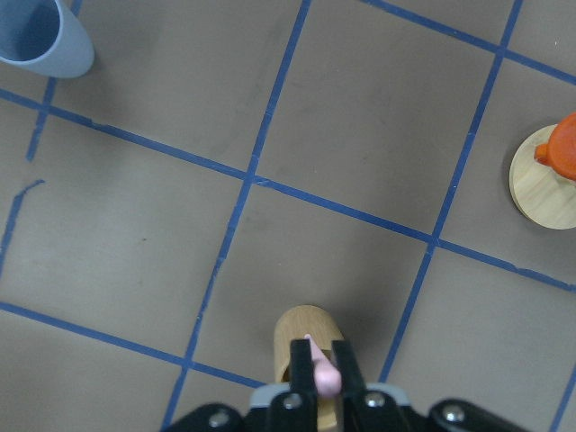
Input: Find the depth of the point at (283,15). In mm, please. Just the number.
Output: 476
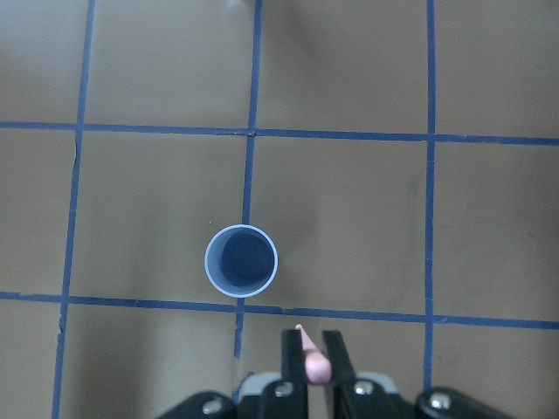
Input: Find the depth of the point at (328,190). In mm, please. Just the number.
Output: 540
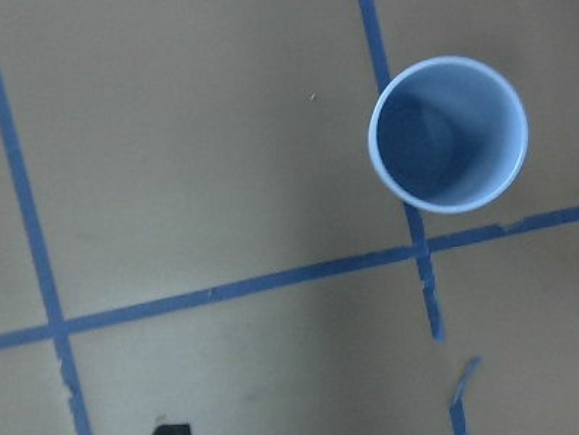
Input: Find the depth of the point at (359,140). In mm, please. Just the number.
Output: 431
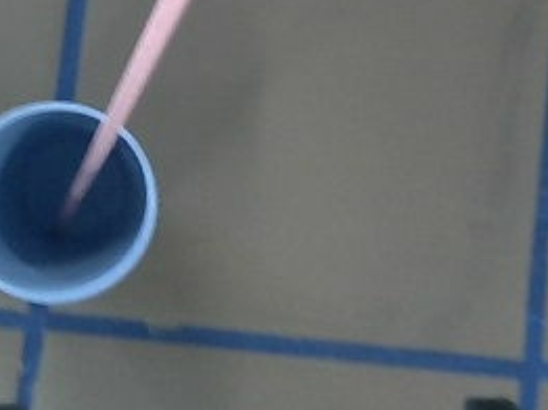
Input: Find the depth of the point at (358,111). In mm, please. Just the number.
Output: 484
